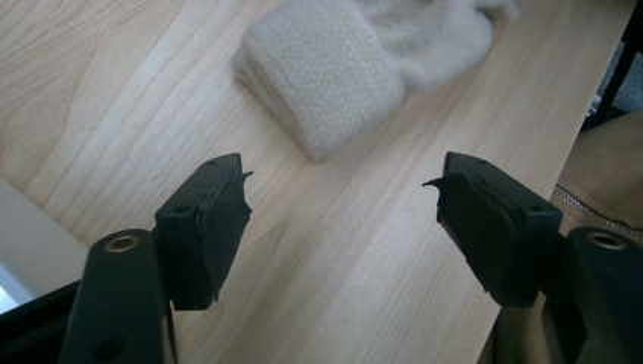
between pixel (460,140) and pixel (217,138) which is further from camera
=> pixel (460,140)
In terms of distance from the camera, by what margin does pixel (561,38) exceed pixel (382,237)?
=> 6.4 centimetres
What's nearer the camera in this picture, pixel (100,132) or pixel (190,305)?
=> pixel (190,305)
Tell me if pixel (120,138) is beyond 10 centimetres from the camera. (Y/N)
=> Y
